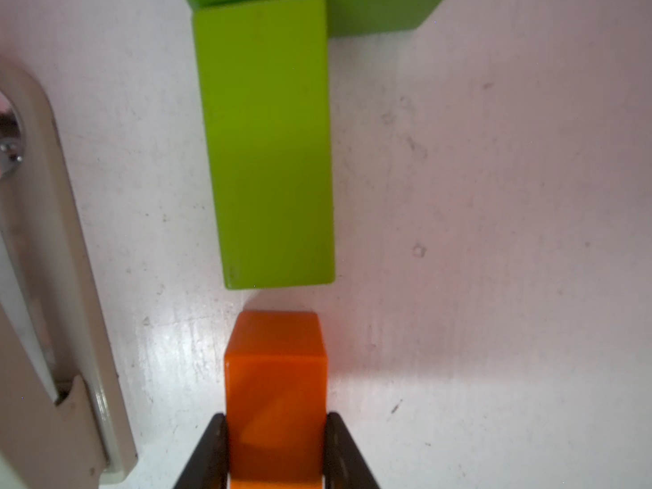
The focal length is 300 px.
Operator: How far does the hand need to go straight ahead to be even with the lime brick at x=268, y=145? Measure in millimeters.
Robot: 11mm.
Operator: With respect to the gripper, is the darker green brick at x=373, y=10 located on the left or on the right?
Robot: Right.
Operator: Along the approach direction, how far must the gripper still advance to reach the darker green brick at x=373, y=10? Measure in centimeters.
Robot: 3.2cm.
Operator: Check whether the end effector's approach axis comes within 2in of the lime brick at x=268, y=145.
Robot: No.
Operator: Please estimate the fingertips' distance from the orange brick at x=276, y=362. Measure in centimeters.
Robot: 2.7cm.
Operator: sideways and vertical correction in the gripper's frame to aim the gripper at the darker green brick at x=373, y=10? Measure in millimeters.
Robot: Right 22mm and up 106mm.
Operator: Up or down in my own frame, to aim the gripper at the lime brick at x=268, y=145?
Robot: Up.
